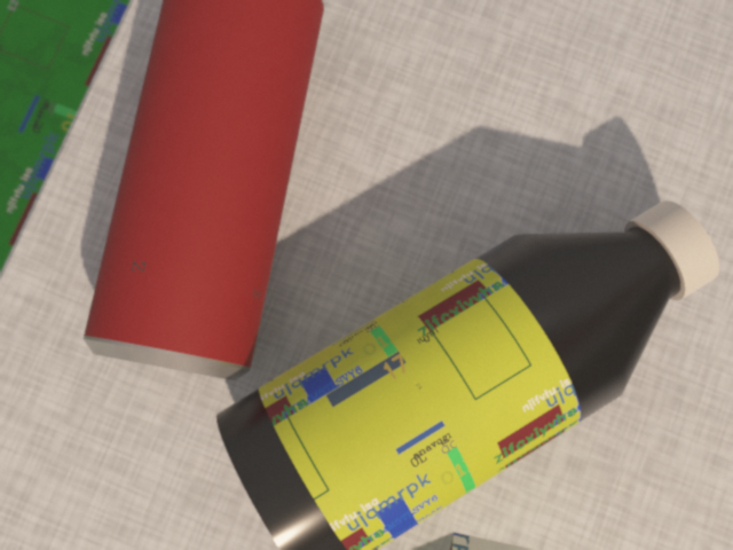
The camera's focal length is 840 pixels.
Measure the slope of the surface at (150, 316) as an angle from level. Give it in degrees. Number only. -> 3
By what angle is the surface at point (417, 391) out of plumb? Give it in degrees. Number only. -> 80
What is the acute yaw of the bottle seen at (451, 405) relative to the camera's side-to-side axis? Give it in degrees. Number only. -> 31
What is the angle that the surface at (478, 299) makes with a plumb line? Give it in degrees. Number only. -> 53
